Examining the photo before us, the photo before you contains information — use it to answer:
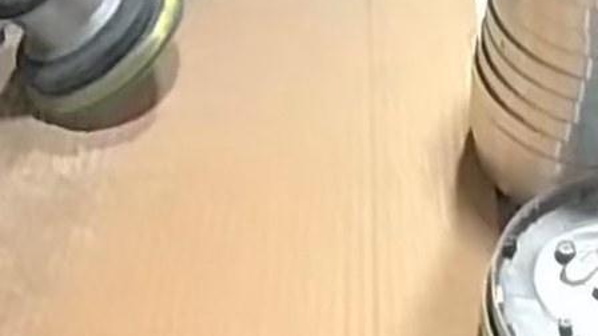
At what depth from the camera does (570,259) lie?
0.485 m

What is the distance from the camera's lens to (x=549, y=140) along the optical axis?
529 millimetres

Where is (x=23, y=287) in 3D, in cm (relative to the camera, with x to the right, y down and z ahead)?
(-13.7, 5.9, 54.8)

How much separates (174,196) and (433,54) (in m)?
0.185

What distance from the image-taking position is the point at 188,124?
0.620 meters

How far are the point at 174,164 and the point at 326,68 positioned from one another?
118 millimetres

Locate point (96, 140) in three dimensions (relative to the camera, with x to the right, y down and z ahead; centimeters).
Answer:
(-11.5, -1.6, 61.3)

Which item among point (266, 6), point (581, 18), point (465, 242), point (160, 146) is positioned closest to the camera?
point (581, 18)

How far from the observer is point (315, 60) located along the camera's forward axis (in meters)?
0.659

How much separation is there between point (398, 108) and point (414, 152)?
0.039m

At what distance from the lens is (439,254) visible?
1.747ft

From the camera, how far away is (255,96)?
63.7 cm

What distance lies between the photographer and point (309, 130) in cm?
61.4

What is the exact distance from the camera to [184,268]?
547 millimetres

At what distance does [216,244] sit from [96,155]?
0.099 m

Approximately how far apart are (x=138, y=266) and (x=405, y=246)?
0.138m

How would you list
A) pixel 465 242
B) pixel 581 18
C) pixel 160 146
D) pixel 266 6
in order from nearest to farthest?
pixel 581 18
pixel 465 242
pixel 160 146
pixel 266 6

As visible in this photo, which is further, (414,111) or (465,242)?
(414,111)

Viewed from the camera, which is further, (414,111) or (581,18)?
(414,111)

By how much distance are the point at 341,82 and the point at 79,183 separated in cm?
16.6

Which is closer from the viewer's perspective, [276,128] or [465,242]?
[465,242]

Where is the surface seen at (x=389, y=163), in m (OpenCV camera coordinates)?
(0.051, -0.003, 0.586)

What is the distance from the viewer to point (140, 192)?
1.914 feet
